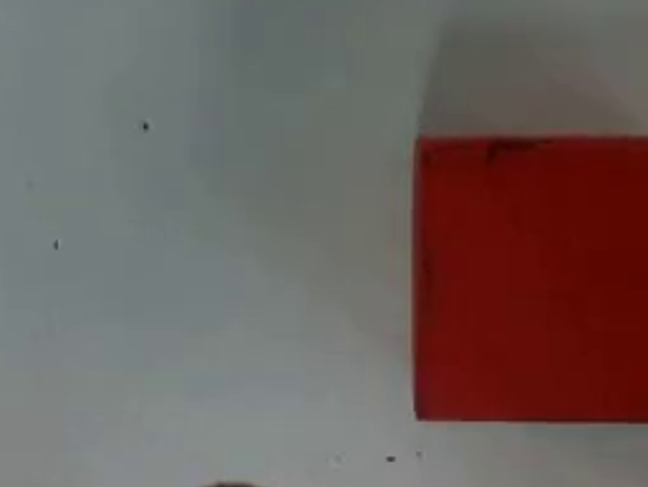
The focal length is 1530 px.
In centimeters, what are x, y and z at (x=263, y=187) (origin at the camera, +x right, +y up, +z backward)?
(-1.2, 1.1, -31.0)

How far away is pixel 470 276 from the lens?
0.854 feet

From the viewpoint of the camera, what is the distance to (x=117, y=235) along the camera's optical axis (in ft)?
1.023

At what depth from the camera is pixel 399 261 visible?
1.017 ft

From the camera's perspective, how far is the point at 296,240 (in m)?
0.311

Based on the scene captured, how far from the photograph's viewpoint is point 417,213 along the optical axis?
0.866ft

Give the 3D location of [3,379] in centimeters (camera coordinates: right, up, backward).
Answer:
(-6.5, -2.7, -31.4)

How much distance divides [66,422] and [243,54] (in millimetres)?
83

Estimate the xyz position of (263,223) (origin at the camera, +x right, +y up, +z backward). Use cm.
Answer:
(-1.2, 0.4, -31.1)

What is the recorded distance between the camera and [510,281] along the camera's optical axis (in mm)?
260

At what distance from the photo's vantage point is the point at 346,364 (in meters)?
0.311

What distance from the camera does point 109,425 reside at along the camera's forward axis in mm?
314

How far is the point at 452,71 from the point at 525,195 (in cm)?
5.6

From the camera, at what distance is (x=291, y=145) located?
310mm
